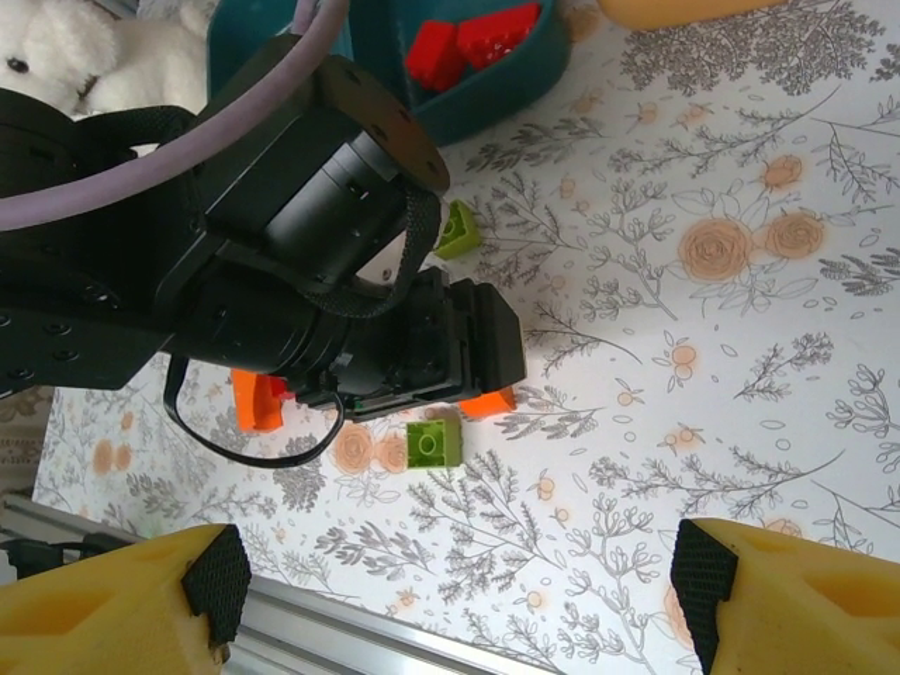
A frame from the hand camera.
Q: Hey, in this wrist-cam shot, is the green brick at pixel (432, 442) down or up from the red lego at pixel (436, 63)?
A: down
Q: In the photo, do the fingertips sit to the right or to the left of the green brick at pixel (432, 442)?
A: right
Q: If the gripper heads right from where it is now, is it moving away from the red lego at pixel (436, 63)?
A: yes
